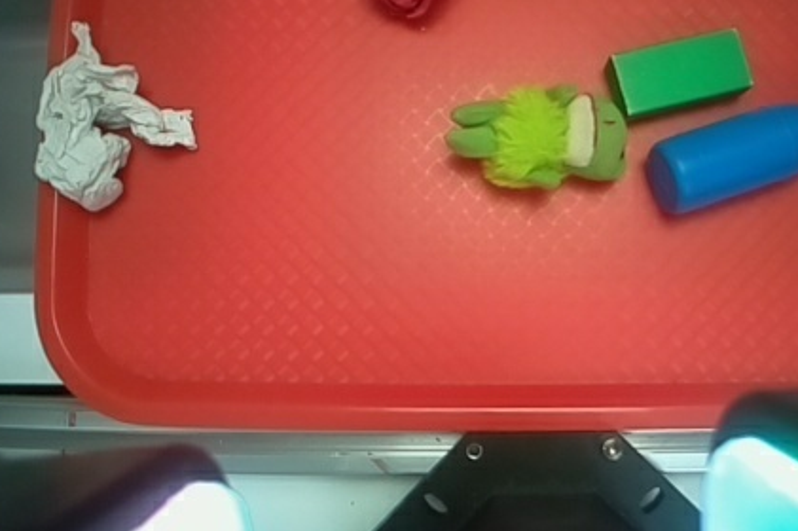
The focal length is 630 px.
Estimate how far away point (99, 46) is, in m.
0.28
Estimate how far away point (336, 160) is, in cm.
27.7
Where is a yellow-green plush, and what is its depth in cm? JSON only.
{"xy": [541, 139], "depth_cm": 25.4}
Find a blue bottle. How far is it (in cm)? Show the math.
Position in the image: (755, 152)
Endpoints: (758, 110), (782, 183)
Span in pixels = √((782 - 758)² + (183 - 110)²) = 77 px
Actual span ≈ 3.4 cm
Distance from the camera = focal length · actual span / span in pixels = 630 · 3.4 / 77 = 27.8 cm
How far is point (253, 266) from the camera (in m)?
0.27
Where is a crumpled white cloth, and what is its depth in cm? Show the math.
Position in the image: (97, 126)
Endpoints: (49, 183), (137, 81)
Span in pixels = √((137 - 49)² + (183 - 81)²) = 135 px
Actual span ≈ 5.7 cm
Distance from the camera = focal length · actual span / span in pixels = 630 · 5.7 / 135 = 26.6 cm
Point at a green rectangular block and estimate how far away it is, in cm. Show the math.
Position in the image: (679, 74)
Endpoints: (611, 90), (746, 58)
Span in pixels = √((746 - 611)² + (90 - 58)²) = 139 px
Actual span ≈ 6.4 cm
Distance from the camera = focal length · actual span / span in pixels = 630 · 6.4 / 139 = 29.0 cm
